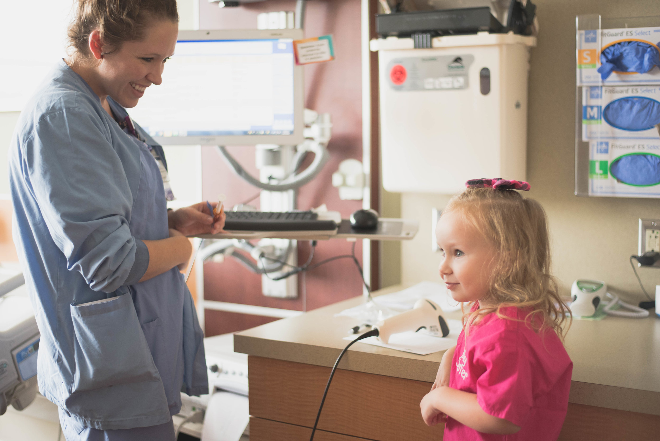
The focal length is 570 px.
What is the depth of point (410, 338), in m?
1.108
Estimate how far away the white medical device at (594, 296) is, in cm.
132.0
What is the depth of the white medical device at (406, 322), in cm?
114.6
